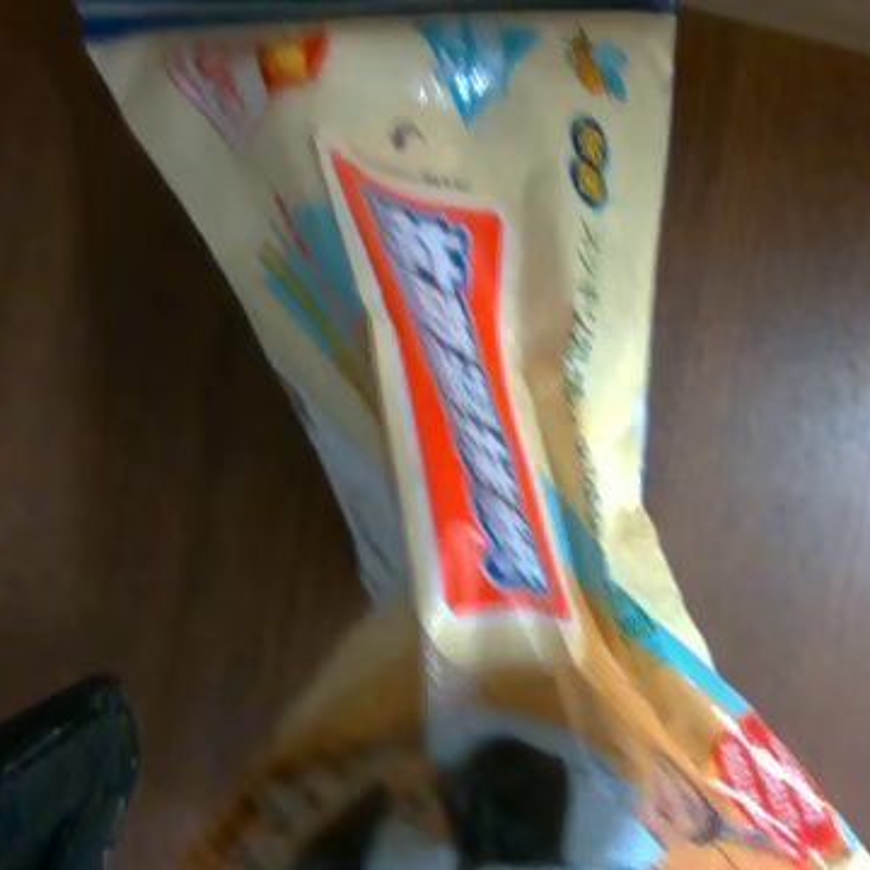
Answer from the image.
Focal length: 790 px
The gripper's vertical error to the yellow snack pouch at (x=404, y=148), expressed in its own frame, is 6cm up.
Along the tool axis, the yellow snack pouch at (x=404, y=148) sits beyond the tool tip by 7cm.
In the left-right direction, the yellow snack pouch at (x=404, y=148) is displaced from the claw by 2cm left.
